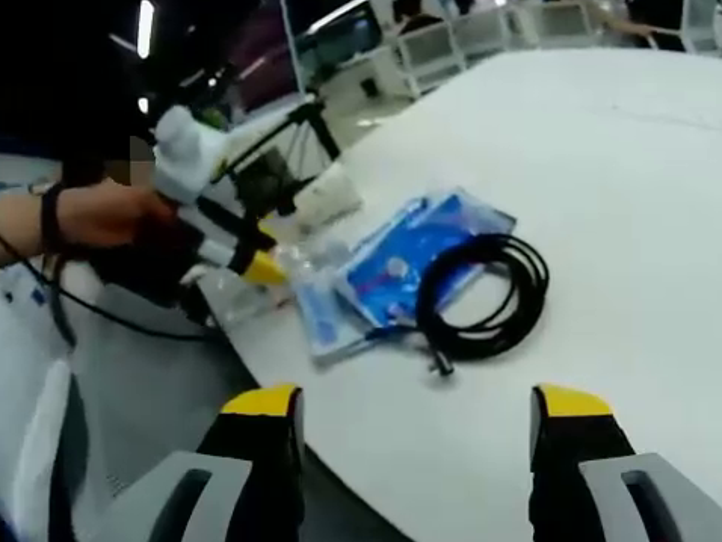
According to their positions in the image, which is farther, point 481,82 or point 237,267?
point 481,82

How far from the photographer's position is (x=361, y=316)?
277mm

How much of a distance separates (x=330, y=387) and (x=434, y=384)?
3.45 inches

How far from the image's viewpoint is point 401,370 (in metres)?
0.233

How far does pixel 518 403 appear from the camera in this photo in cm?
17.2

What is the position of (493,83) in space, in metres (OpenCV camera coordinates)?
(0.307, -0.452, 0.626)

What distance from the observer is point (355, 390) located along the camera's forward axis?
0.239 m

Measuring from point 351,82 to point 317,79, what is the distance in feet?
1.640

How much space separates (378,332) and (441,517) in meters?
0.151

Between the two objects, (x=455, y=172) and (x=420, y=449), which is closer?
(x=420, y=449)

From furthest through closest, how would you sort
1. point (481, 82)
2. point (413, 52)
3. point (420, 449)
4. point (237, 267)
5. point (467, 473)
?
1. point (413, 52)
2. point (481, 82)
3. point (237, 267)
4. point (420, 449)
5. point (467, 473)

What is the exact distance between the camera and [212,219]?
1.009 ft

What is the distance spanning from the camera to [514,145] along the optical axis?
0.382m

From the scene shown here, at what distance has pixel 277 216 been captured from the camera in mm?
563

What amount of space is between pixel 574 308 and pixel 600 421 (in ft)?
0.510

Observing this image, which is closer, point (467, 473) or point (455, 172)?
point (467, 473)

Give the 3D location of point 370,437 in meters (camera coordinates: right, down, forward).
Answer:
(0.004, 0.117, 0.205)

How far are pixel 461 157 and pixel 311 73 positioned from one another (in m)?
4.315

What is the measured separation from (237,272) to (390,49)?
407.8cm

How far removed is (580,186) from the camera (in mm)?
270

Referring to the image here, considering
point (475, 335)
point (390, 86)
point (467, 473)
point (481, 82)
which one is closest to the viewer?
point (467, 473)

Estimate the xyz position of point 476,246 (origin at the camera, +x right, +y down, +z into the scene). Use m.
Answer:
(0.097, -0.020, 0.256)

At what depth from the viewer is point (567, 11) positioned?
1.346 meters
